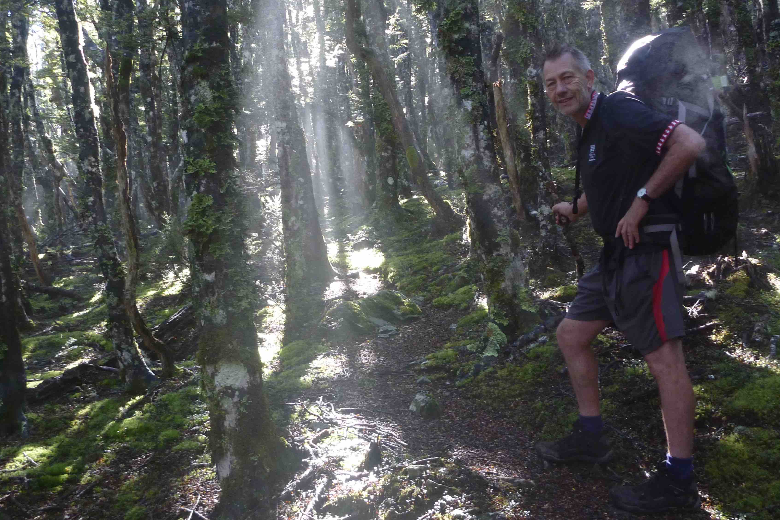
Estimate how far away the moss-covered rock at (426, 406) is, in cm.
507.4
